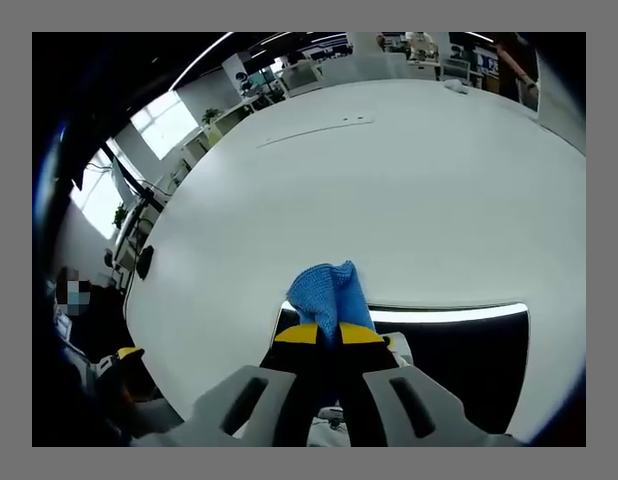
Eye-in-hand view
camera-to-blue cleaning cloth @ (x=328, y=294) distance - 11.2 centimeters.
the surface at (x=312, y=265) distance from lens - 17.3 centimeters.
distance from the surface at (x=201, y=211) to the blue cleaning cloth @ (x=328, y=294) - 34.6 centimeters.
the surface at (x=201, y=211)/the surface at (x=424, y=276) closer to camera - The surface at (x=424, y=276).
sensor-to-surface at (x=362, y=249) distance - 16.4 centimeters.
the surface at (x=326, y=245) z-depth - 17.8 centimeters.
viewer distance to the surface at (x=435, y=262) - 13.3 centimeters.
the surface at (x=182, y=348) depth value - 16.7 centimeters.
